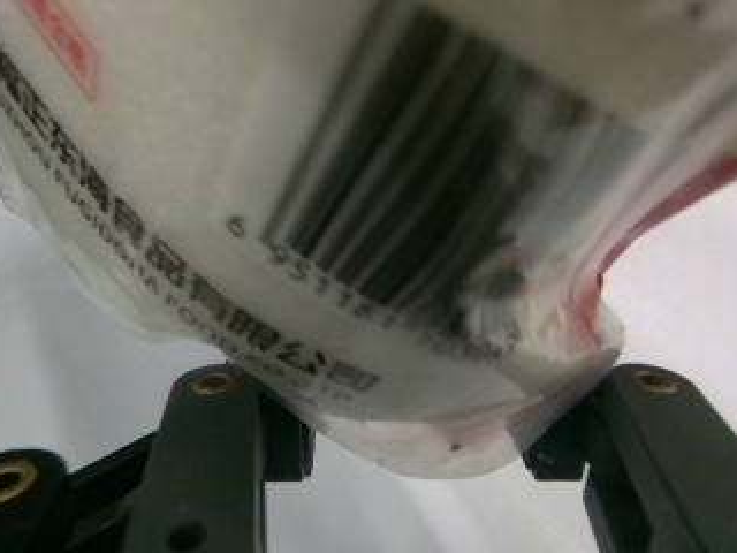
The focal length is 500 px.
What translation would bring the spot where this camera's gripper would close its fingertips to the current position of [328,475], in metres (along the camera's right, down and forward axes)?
(-0.020, 0.054, 0.039)

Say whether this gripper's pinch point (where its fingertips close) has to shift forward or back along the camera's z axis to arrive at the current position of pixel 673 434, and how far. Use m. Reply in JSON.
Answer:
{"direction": "back", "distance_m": 0.053}

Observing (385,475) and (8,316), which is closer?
(385,475)

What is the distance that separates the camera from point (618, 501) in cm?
6.6

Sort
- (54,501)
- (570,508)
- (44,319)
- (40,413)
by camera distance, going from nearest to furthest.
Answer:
1. (54,501)
2. (570,508)
3. (40,413)
4. (44,319)

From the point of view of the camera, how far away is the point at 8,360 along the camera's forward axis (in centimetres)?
18.4

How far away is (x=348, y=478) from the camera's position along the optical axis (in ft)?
0.496

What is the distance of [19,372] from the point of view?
180 millimetres

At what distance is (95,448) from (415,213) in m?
0.160

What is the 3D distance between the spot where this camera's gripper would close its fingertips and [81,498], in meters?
0.070

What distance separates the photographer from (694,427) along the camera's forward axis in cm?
6.1

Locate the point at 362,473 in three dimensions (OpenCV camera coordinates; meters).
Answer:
(-0.002, 0.060, 0.152)

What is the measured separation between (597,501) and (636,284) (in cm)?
15.2

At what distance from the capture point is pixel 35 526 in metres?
0.052

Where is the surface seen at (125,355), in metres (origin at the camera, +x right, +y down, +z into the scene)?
(-0.090, 0.029, 0.184)

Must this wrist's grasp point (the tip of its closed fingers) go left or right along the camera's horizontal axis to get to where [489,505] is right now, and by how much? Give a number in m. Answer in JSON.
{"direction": "right", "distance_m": 0.027}

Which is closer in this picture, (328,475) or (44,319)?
(328,475)

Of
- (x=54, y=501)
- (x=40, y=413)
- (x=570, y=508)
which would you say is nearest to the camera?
(x=54, y=501)

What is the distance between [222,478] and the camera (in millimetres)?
56

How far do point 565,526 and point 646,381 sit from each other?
90mm

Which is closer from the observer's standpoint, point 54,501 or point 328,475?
point 54,501

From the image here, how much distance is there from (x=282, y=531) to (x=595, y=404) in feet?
0.346

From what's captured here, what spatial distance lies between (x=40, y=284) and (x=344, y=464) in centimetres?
15.3

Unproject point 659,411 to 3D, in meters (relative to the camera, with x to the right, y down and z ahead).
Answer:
(0.037, 0.017, 0.064)

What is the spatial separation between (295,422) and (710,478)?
0.053 m

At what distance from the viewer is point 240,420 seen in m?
0.067

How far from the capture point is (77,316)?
7.74 inches
